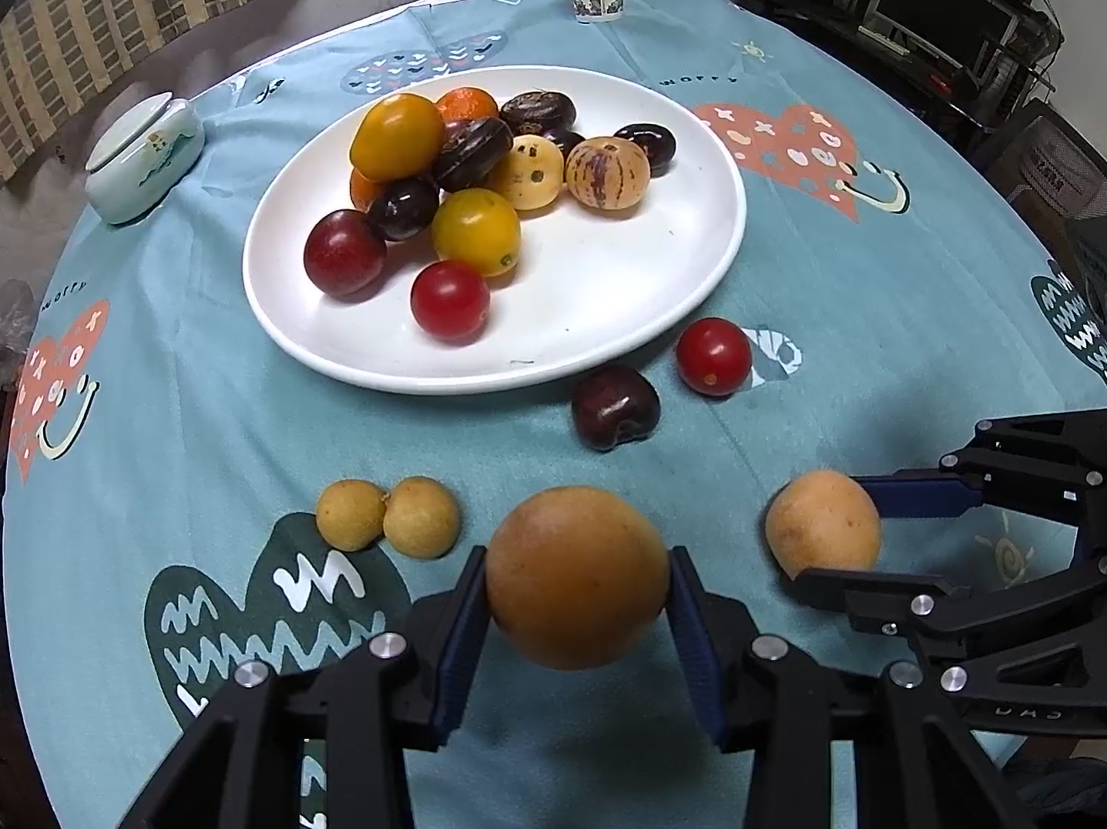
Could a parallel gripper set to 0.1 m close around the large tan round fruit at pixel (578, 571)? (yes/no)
yes
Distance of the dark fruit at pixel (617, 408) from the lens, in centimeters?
16.4 cm
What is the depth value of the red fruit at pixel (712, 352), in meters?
0.169 m
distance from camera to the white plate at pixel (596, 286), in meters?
0.202 m
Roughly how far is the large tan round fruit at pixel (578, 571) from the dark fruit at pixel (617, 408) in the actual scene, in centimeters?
7.8 cm
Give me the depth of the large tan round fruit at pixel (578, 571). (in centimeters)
9.7 cm
